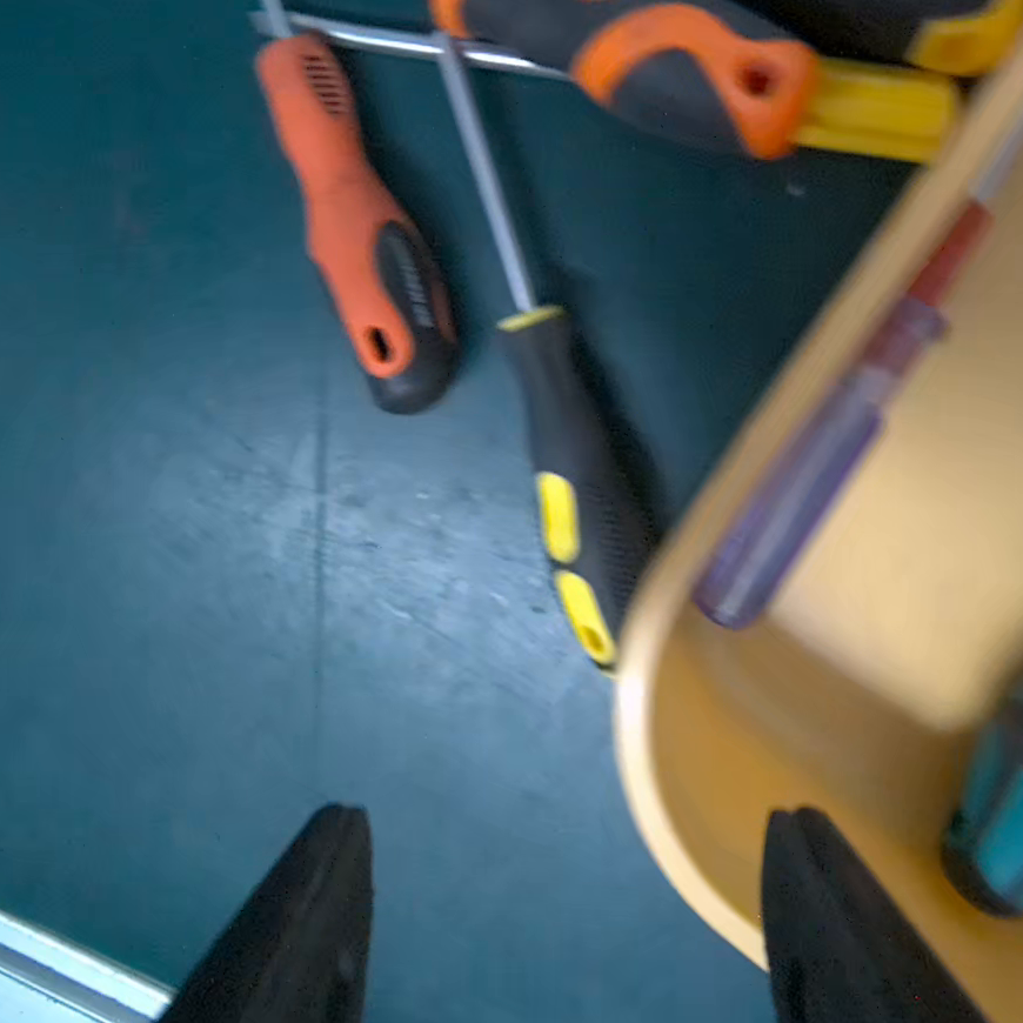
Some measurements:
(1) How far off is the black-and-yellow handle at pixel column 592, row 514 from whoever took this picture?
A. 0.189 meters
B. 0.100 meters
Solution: A. 0.189 meters
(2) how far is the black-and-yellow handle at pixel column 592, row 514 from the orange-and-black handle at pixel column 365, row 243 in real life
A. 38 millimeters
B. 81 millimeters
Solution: B. 81 millimeters
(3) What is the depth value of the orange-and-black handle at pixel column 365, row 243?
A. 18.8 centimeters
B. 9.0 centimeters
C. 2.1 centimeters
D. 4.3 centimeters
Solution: A. 18.8 centimeters
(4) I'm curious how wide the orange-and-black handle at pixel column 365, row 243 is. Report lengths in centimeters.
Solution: 2.3 centimeters.
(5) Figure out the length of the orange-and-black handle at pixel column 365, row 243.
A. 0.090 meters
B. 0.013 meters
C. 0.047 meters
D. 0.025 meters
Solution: A. 0.090 meters
